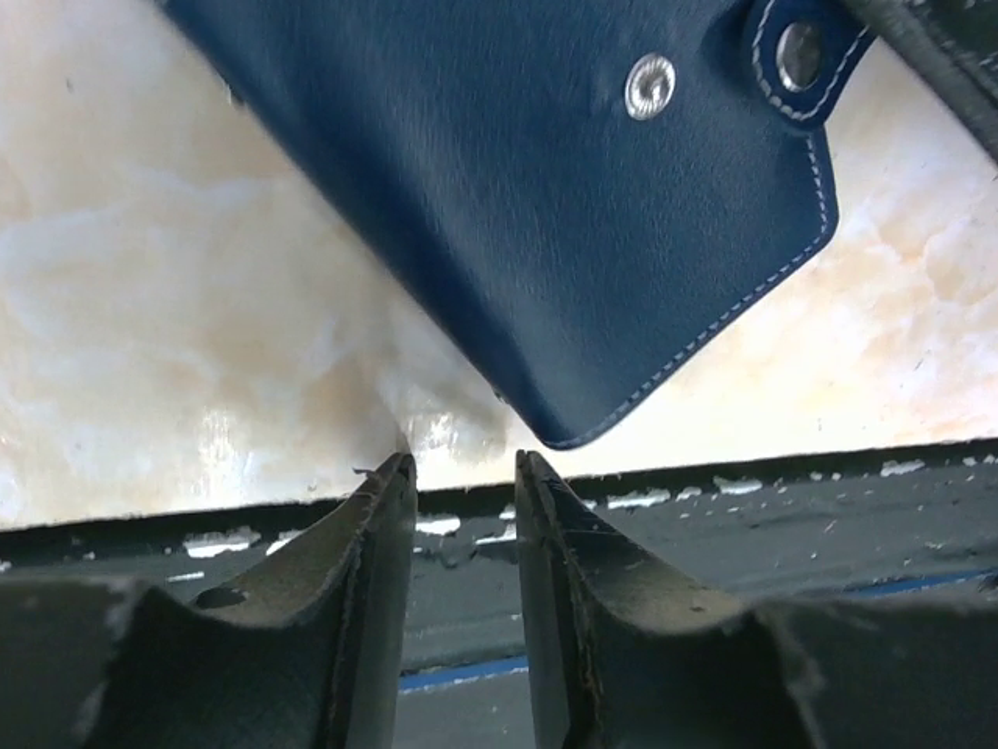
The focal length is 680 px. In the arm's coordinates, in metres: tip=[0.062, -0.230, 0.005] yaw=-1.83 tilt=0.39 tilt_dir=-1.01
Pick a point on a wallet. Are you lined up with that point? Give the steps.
Wallet: pixel (565, 149)
Where the gripper would land: (453, 450)
Offset right in the picture ≈ 0.012 m
Offset up in the picture ≈ 0.071 m
Picture right, in the arm's axes = (cos(yaw), sin(yaw)) = (cos(-1.83), sin(-1.83)) = (-0.256, -0.967)
Picture up, in the arm's axes = (-sin(yaw), cos(yaw)) = (0.967, -0.256)
Move = offset right × picture right + offset up × picture up = 0.012 × (-0.256, -0.967) + 0.071 × (0.967, -0.256) = (0.066, -0.030) m
New position = tip + move = (0.062, -0.230) + (0.066, -0.030) = (0.128, -0.260) m
Length of the move = √(0.066² + (-0.030)²) = 0.072 m
Lined up (within 0.02 m)? 0.072 ≥ 0.02, so no
